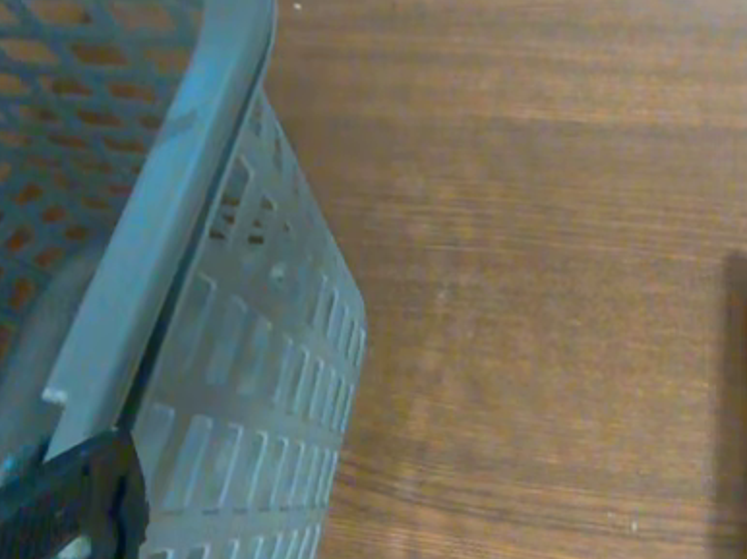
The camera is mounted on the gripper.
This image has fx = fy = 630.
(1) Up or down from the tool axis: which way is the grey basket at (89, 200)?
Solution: down
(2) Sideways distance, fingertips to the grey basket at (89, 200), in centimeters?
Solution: left by 24.2cm
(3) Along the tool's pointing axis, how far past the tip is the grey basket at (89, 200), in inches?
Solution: 12.3in
